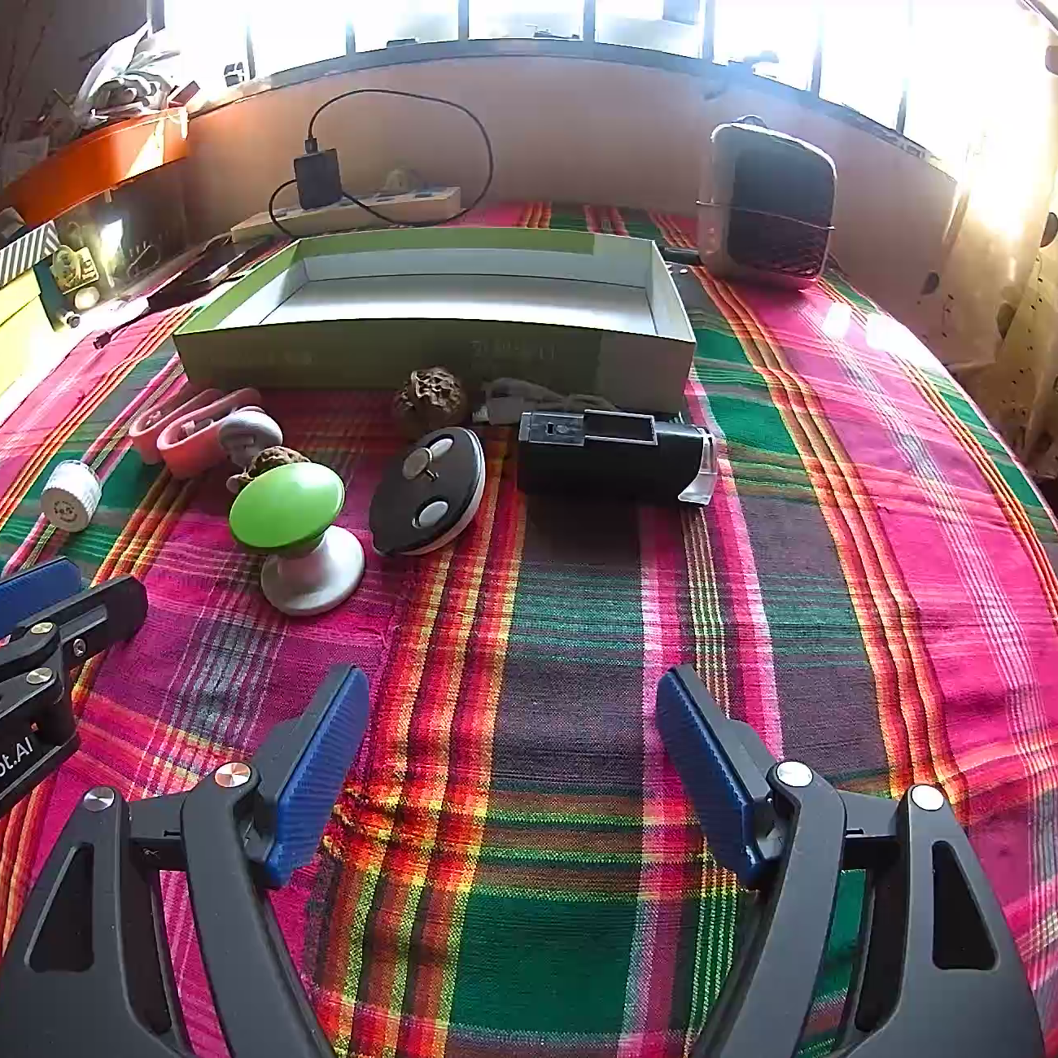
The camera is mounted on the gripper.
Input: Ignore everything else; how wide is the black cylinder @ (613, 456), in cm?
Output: Around 2.6 cm across.
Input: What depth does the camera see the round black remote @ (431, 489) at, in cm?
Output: That's 14.2 cm.
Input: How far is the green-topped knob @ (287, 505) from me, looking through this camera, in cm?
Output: The depth is 12.1 cm.
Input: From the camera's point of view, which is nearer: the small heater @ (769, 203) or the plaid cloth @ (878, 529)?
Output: The plaid cloth, by the look of it.
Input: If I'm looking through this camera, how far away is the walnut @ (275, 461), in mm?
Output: Depth: 138 mm.
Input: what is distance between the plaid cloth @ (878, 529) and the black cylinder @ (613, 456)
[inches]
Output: ~4.5 in
